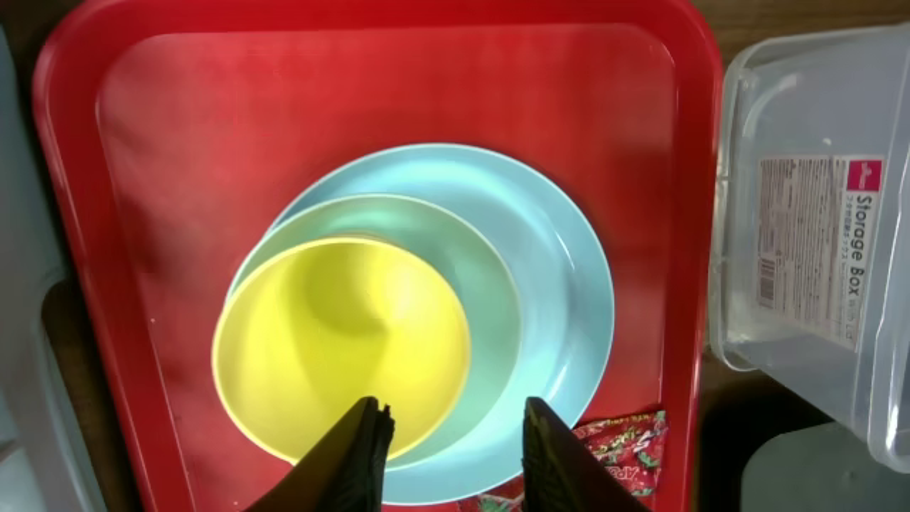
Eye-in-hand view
the red tray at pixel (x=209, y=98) from fingertips, gripper axes	4.1 inches to the left, then 1.8 inches up, then 5.3 inches forward
the yellow cup L/R of the jaws	left
forward gripper travel left to the yellow cup	4.4 inches
